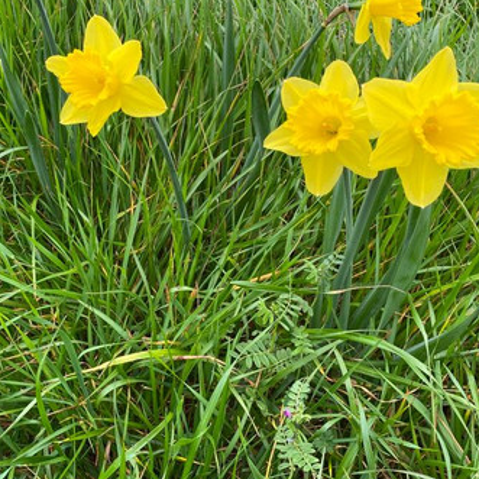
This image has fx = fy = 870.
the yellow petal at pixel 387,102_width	3.0 centimetres
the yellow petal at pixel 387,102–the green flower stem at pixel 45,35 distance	30.7 centimetres
